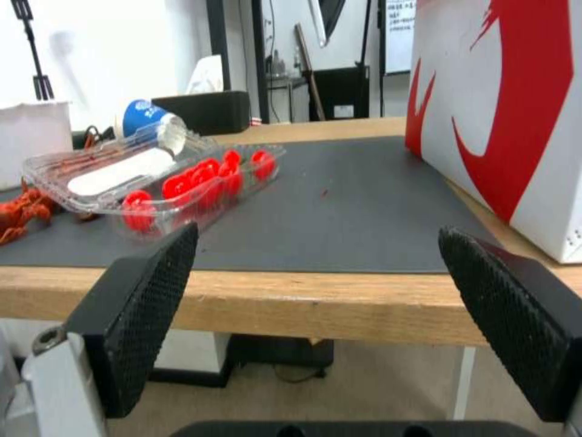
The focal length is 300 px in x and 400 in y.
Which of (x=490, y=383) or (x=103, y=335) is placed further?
(x=490, y=383)

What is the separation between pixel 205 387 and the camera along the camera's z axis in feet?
3.708

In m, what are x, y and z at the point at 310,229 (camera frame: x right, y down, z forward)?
(0.015, 0.006, 0.248)

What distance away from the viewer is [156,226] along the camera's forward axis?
0.236 metres

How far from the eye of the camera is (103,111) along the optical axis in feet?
2.900

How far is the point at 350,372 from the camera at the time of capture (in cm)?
112.7

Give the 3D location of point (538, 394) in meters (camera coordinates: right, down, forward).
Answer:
(0.063, 0.034, 0.075)

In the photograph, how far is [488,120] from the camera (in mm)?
228

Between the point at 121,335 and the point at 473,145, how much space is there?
0.892 feet

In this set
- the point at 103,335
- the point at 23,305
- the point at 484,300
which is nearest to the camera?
the point at 103,335

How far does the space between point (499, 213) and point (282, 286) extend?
0.175 meters

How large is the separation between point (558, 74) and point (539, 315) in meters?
0.158

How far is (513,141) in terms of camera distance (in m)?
0.206

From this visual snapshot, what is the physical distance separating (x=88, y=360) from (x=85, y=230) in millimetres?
264

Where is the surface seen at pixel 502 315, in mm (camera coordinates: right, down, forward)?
(62, 21, 87)

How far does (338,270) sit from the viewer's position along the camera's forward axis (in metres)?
0.194

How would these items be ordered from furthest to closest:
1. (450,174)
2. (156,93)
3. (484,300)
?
(156,93) → (450,174) → (484,300)

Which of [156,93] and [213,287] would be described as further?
[156,93]

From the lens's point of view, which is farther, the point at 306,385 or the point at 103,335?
the point at 306,385

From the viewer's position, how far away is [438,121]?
0.302 meters

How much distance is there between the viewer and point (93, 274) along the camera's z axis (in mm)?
224

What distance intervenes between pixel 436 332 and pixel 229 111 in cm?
66.1

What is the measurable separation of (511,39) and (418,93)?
152 mm
